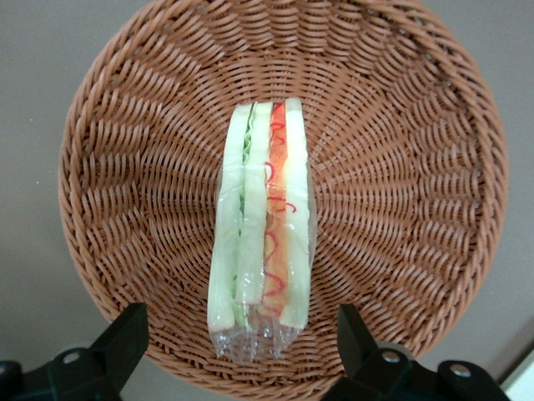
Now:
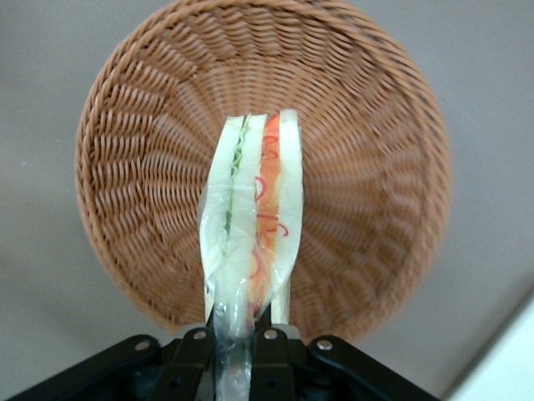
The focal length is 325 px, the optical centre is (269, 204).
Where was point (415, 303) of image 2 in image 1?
hidden
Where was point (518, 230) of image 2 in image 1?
out of view
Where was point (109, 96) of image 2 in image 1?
[118, 72]
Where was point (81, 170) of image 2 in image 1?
[68, 160]
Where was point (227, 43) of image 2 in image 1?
[266, 31]
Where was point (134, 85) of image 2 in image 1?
[149, 64]
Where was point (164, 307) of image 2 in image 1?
[156, 331]
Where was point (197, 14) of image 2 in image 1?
out of view
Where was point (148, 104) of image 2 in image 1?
[160, 89]
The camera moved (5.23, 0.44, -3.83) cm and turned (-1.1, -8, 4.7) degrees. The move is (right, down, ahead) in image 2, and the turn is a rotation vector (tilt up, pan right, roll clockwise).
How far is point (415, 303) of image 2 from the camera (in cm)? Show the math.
In image 1: hidden, so can't triangulate
Depth: about 30.6 cm
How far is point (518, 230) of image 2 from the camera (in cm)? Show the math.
In image 1: out of view, so can't triangulate
Depth: about 28.1 cm
